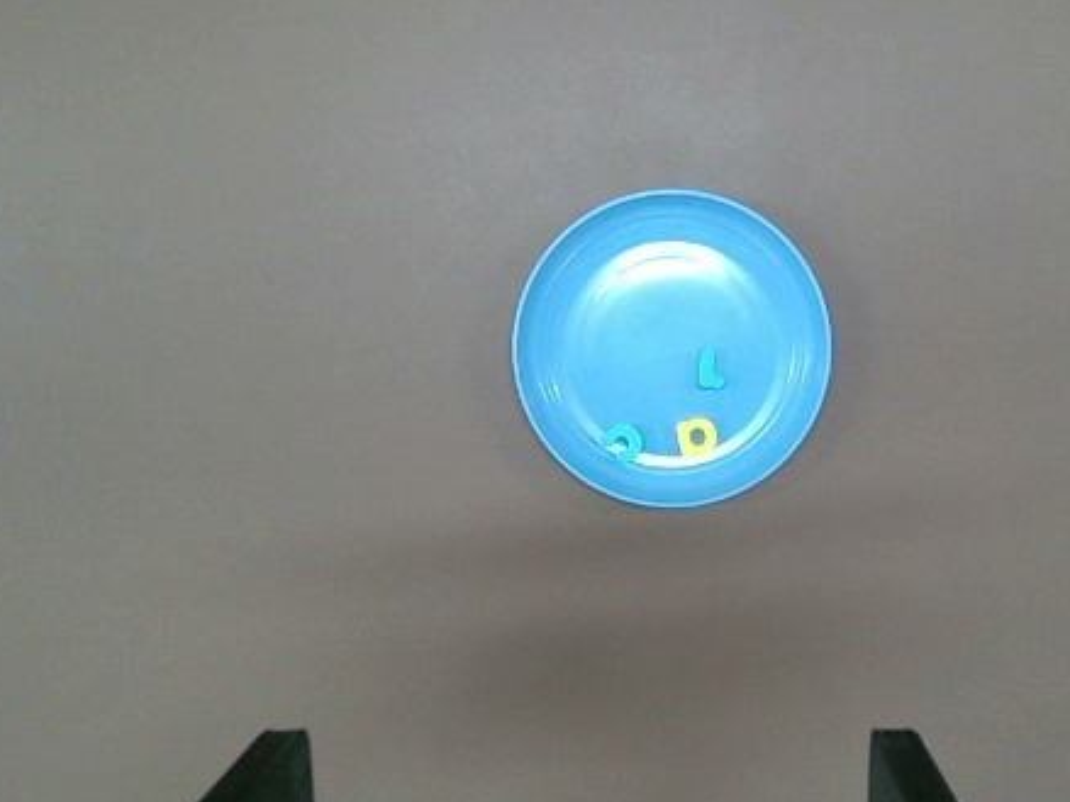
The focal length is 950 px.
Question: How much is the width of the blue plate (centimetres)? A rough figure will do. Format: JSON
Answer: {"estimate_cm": 20}

